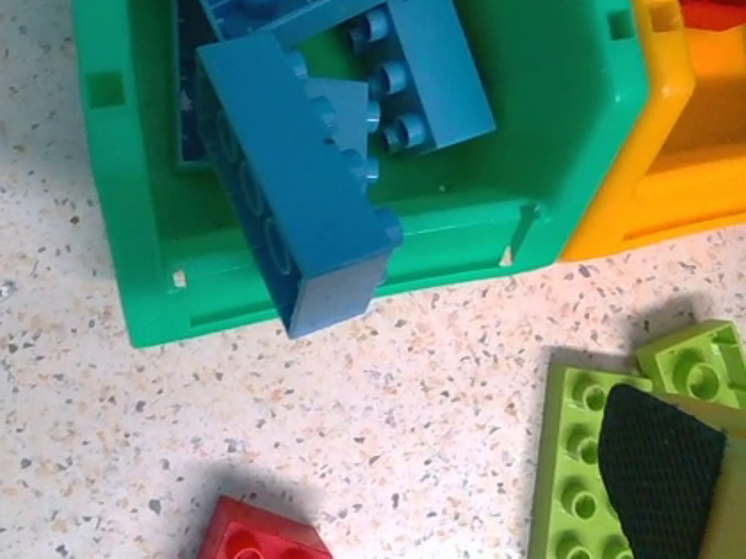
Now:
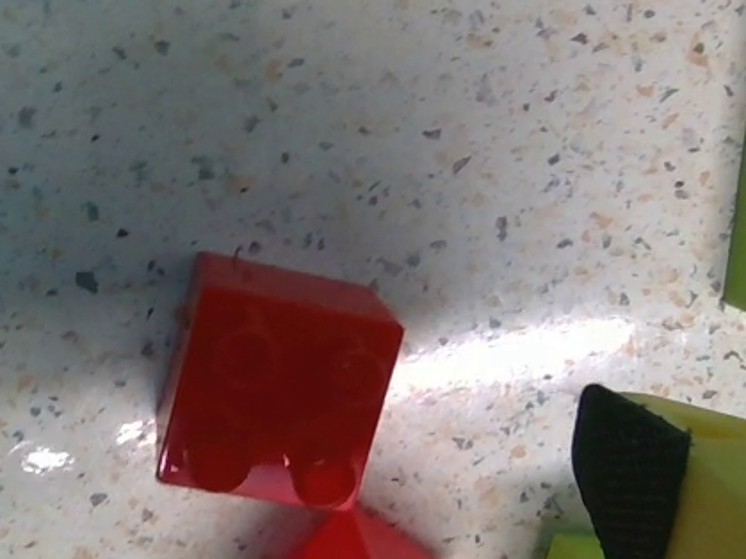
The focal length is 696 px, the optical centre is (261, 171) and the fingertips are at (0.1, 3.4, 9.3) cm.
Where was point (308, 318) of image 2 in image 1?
[282, 544]
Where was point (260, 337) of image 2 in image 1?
[255, 552]
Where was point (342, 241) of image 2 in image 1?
[303, 498]
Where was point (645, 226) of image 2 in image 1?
[479, 509]
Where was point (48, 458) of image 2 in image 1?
out of view
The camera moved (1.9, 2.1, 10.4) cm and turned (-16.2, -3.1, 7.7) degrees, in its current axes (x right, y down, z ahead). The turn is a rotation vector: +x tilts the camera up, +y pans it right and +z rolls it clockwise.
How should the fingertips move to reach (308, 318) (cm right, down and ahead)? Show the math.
Same point in image 1: (282, 544)
Lens distortion: small
Without the rotation = (282, 544) rotated by (16.2, 3.1, -7.7) degrees = (349, 313)
Disparity in x = 349 - 308 = 41 px
Pixels from centre = 349 - 261 = 88 px
Depth = (focal length * move right - pixels from centre * move ahead) / disparity = (696 * 1.9 - 88 * 10.4) / 41 = (1322.4 - 915.2) / 41 = 407.2 / 41 = 9.9 cm
Right of the camera = (x - centre x) * depth / focal length = (308 - 261) * 9.9 / 696 = 0.7 cm
Down from the camera = (y - centre y) * depth / focal length = (318 - 171) * 9.9 / 696 = 2.1 cm
From the fingertips = (right, down, depth) - fingertips = (0.7, 2.1, 9.9) - (0.1, 3.4, 9.3) = (0.6, -1.3, 0.6) cm
Between the fingers? maybe
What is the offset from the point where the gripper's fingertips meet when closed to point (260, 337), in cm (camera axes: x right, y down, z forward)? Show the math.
Same point in image 1: (255, 552)
Lens distortion: small
Without the rotation = (255, 552) rotated by (16.2, 3.1, -7.7) degrees = (325, 322)
Disparity in x = 325 - 260 = 65 px
Pixels from centre = 325 - 261 = 64 px
Depth = (focal length * move right - pixels from centre * move ahead) / disparity = (696 * 1.9 - 64 * 10.4) / 65 = (1322.4 - 665.6) / 65 = 656.8 / 65 = 10.1 cm
Right of the camera = (x - centre x) * depth / focal length = (260 - 261) * 10.1 / 696 = 0.0 cm
Down from the camera = (y - centre y) * depth / focal length = (337 - 171) * 10.1 / 696 = 2.4 cm
From the fingertips = (right, down, depth) - fingertips = (0.0, 2.4, 10.1) - (0.1, 3.4, 9.3) = (-0.1, -1.0, 0.8) cm
Between the fingers? maybe
